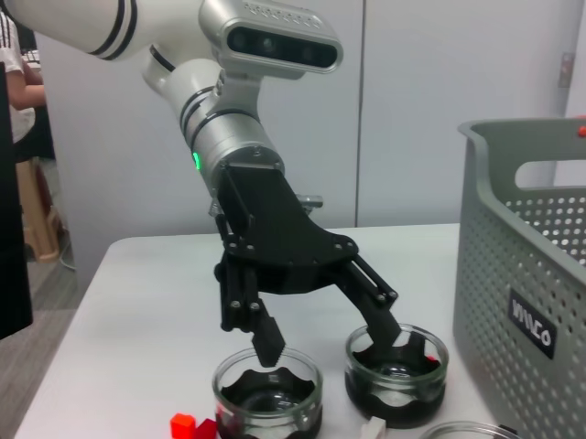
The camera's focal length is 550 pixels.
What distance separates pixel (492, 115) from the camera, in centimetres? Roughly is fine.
72 centimetres
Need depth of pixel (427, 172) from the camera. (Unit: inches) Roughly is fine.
29 inches
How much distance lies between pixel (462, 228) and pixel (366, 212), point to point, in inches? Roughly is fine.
13 inches
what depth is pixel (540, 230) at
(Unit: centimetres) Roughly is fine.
50 centimetres
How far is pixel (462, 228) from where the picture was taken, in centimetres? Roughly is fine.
44 centimetres
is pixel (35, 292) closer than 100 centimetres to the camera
No
